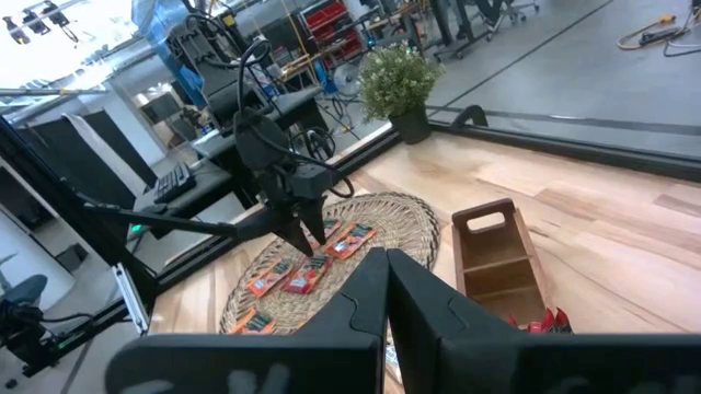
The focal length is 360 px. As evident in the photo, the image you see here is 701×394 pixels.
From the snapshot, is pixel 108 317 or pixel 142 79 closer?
pixel 108 317

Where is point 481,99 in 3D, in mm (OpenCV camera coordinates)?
(1192, -914, 3266)

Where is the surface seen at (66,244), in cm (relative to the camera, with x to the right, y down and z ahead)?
(-314.3, 50.9, 388.7)

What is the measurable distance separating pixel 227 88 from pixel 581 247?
18.78 inches

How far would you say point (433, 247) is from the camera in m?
0.48

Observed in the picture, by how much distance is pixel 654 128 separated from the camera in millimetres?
1880

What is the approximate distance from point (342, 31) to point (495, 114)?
2.92m

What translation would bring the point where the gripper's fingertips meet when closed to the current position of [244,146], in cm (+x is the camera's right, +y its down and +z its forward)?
(-14.1, -8.2, 32.6)

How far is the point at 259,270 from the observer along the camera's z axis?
641 millimetres

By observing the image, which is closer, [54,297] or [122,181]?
[54,297]

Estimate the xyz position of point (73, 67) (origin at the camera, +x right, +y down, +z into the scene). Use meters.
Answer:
(-3.234, -1.529, 4.110)

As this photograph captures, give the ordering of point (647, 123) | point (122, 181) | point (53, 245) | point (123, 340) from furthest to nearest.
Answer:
point (122, 181) → point (53, 245) → point (647, 123) → point (123, 340)

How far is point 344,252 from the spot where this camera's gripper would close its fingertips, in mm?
455

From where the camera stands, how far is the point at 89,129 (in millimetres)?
4244

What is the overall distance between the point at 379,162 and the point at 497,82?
10.192 ft

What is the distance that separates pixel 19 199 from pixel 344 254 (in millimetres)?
4702

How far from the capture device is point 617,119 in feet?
6.86

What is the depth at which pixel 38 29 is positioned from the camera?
3894 mm

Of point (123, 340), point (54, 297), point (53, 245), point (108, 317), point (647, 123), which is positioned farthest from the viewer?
point (53, 245)

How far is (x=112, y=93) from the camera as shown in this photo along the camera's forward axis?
4.36 metres

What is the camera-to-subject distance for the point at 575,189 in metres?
0.46

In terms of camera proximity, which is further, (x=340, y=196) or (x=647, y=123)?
(x=647, y=123)

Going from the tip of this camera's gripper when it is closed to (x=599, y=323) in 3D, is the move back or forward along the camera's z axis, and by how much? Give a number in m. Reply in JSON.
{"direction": "forward", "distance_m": 0.197}

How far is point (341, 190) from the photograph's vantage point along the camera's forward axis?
0.79m

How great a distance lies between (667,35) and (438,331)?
11.933 feet

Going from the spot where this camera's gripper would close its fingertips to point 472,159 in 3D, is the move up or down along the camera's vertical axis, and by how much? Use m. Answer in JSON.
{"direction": "up", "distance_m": 0.089}

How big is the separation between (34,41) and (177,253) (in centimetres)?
467.9
